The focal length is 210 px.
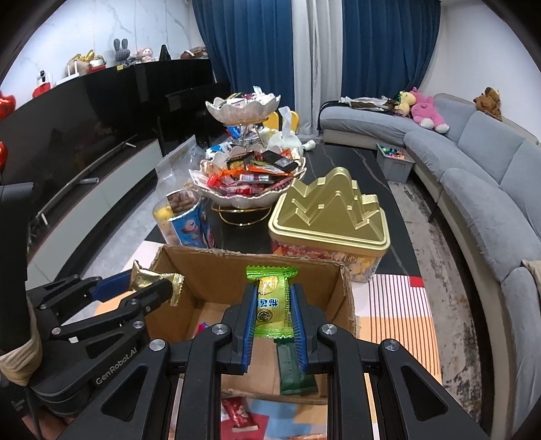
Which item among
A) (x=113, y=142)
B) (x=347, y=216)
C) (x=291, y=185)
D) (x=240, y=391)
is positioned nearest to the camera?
(x=240, y=391)

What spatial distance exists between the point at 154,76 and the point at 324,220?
1.971 metres

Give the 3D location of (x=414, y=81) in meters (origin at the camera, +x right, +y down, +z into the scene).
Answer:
(1.670, -1.793, 1.535)

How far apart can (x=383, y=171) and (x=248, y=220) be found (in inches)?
52.63

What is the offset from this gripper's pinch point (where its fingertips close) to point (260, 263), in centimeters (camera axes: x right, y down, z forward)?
(-1.7, -0.1, 11.1)

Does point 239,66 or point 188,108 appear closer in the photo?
point 188,108

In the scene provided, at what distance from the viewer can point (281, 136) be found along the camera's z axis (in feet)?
2.397

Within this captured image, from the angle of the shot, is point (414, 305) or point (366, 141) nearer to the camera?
point (414, 305)

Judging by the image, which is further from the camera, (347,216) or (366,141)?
(366,141)

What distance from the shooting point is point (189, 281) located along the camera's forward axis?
30.1 cm

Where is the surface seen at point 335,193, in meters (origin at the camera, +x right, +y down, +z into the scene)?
(0.094, -0.060, 0.300)

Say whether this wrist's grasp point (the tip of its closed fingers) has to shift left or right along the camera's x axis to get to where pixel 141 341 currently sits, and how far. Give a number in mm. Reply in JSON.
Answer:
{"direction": "left", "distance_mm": 72}

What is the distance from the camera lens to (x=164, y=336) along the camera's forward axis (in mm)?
241

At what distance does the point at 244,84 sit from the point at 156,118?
124.4cm

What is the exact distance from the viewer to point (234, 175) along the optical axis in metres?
0.457

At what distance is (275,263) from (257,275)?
11.7 cm

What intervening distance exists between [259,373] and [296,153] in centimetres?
49.9

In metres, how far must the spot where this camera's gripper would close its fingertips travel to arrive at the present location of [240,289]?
0.175

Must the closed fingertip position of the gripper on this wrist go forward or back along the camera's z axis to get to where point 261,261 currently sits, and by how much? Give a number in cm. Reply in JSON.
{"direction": "forward", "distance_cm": 10.8}

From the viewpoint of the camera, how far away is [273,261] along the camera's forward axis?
23.5 cm

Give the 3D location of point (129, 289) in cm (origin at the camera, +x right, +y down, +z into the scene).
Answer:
(-12.7, 4.9, 14.7)

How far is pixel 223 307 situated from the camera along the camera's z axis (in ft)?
1.091

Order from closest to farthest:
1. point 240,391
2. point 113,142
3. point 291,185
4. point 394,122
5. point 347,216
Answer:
point 240,391 → point 347,216 → point 291,185 → point 113,142 → point 394,122

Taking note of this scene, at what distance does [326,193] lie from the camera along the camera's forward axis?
12.18 inches

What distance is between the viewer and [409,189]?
1360 millimetres

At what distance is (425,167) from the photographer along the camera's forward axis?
1.091 m

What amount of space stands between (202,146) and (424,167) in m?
2.184
